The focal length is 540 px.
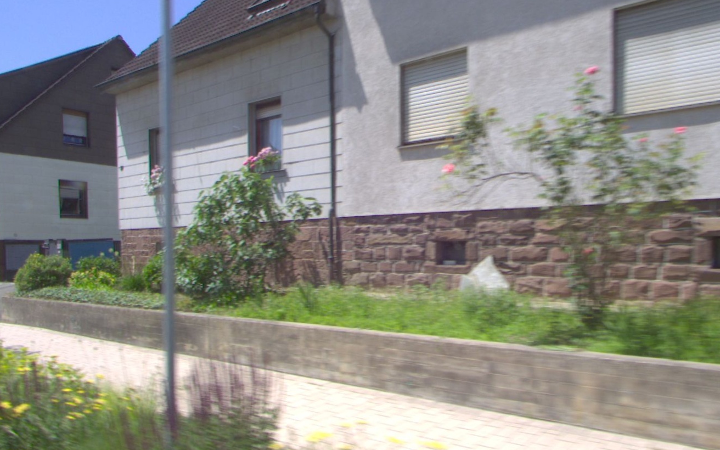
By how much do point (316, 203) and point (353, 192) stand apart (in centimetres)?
75

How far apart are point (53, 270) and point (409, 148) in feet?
29.8

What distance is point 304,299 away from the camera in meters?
7.23

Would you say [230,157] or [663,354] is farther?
[230,157]

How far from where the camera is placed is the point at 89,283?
12.0 metres

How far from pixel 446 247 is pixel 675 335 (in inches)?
182

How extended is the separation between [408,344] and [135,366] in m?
4.03

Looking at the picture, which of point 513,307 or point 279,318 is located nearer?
point 513,307

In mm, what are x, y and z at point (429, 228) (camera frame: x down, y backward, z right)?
(47, -8391, 1101)

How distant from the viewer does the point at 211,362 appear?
287 inches

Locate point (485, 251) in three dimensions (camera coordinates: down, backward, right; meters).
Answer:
(0.37, -7.73, 1.84)

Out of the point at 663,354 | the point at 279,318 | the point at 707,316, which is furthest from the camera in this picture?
the point at 279,318

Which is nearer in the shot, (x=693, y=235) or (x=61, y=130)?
(x=693, y=235)

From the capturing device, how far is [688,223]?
5.94 metres

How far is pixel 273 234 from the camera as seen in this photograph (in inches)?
433

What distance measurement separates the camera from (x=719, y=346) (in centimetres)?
388

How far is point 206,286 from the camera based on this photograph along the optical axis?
10.1 meters

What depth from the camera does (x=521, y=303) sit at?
5884 mm

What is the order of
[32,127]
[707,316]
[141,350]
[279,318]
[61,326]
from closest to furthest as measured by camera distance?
[707,316] → [279,318] → [141,350] → [61,326] → [32,127]

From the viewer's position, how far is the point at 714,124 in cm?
581

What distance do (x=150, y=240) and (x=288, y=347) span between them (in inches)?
352

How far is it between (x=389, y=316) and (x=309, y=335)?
3.12 feet

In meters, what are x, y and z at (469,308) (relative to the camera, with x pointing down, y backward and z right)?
(0.88, -5.78, 1.20)
